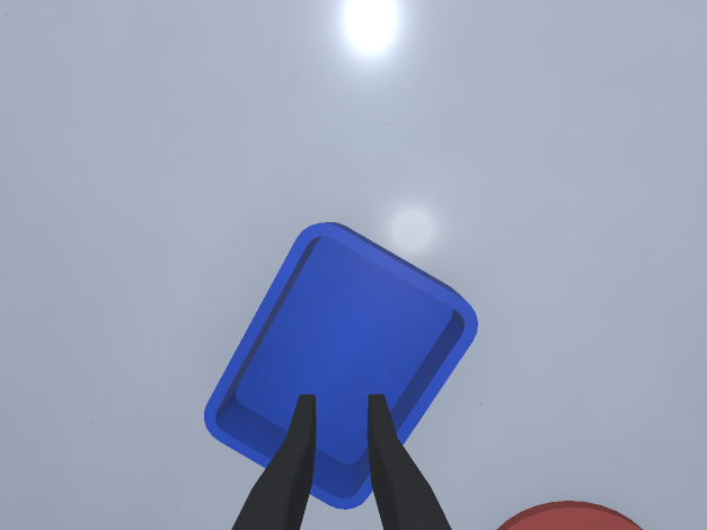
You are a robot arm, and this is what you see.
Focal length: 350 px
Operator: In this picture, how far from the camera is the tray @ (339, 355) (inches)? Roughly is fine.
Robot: 6 in
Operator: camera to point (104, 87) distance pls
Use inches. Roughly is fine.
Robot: 6 in
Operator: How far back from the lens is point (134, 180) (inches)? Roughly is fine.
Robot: 6 in
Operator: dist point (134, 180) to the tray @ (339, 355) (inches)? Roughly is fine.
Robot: 5 in
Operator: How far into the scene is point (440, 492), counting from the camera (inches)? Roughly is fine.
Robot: 7 in
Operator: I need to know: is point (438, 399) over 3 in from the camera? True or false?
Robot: True
